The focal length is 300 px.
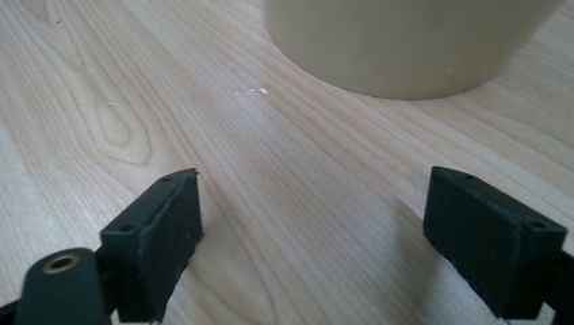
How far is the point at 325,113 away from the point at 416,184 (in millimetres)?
47

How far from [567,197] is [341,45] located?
0.331ft

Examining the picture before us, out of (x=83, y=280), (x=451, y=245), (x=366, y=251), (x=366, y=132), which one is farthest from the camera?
(x=366, y=132)

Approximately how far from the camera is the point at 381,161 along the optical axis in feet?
0.378

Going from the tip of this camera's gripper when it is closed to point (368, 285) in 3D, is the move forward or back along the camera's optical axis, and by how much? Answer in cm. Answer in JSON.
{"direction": "back", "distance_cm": 1.9}

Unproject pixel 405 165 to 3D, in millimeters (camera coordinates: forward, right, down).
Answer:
(114, 46, 1)

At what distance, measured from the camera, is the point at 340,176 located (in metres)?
0.112

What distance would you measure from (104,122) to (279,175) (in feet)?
0.259

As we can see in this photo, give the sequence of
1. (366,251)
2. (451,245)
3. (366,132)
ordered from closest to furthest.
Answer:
(451,245)
(366,251)
(366,132)

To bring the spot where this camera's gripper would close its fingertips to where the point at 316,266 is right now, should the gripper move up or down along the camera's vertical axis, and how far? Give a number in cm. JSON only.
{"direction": "down", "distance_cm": 2.7}

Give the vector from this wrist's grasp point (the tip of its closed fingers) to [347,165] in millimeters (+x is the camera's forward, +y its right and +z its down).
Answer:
(2, 15, -5)

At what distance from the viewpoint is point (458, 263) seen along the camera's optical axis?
0.239 feet

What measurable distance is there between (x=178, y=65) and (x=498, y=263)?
143mm

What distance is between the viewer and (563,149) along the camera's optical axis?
4.61 inches

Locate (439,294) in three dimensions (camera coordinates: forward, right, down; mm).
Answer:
(92, 48, 41)

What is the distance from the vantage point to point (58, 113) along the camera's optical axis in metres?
0.127

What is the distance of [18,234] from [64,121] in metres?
0.049

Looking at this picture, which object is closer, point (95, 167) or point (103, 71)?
point (95, 167)

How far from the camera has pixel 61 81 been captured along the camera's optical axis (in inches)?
5.37

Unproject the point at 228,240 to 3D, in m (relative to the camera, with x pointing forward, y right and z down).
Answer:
(0.100, -0.020, 0.027)

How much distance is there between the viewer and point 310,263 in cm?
9.6

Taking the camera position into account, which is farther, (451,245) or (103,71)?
(103,71)

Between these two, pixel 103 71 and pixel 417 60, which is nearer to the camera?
pixel 417 60

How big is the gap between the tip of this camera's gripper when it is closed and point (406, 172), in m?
0.037

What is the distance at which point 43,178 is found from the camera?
0.112 m

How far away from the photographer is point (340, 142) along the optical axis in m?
0.119

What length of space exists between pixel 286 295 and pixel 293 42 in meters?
0.105
